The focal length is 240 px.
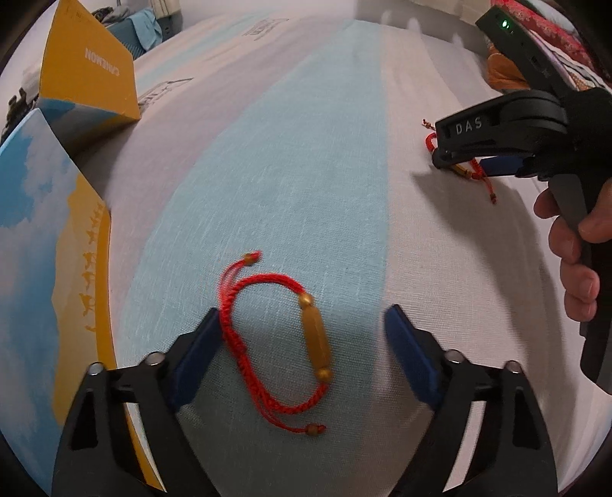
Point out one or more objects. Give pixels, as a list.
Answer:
- yellow box [90, 73]
- red cord bracelet [275, 344]

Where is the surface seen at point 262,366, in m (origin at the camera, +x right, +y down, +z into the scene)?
(-0.019, 0.055, 0.101)

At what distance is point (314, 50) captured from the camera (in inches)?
14.34

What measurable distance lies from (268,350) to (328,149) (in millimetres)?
152

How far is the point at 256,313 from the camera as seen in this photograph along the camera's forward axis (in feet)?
0.372

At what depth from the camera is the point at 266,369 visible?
0.100 m

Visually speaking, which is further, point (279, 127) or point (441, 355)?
point (279, 127)

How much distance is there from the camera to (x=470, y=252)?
0.430 ft

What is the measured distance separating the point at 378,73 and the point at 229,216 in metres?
0.363

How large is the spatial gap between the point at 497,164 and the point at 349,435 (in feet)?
0.783

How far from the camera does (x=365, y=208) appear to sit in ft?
0.479

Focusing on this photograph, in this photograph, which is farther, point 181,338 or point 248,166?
point 248,166

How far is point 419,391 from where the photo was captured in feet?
0.222

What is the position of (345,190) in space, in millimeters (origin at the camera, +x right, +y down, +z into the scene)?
(28, -41, 154)

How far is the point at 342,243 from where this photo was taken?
0.438ft

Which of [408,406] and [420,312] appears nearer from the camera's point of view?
[408,406]

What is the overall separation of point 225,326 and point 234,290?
2.0 centimetres

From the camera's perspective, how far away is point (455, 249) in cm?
13.2
